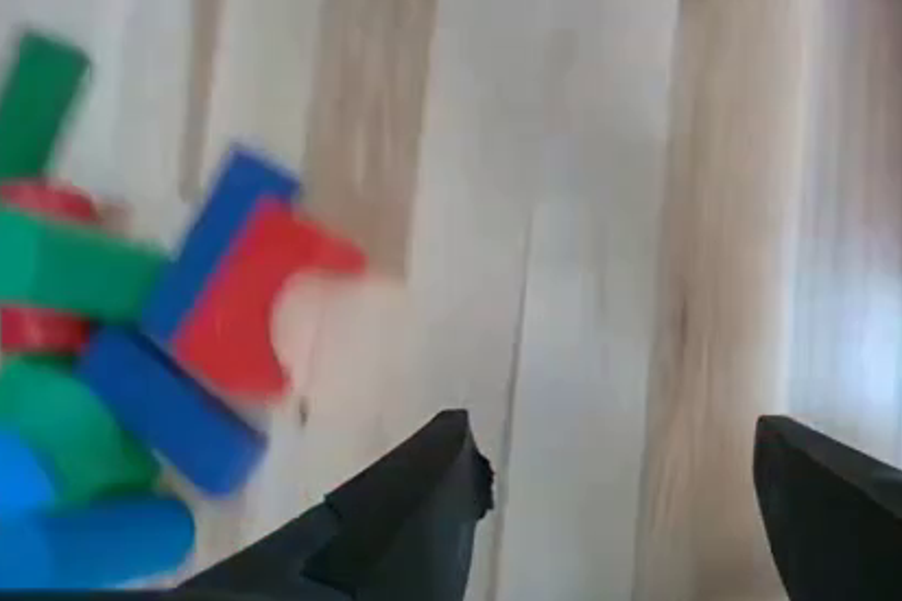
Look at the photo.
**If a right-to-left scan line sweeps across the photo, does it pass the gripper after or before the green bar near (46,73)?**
Before.

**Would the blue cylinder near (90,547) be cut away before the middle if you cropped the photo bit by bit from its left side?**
Yes.

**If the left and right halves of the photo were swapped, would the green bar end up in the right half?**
Yes.

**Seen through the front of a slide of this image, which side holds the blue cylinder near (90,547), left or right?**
Left.

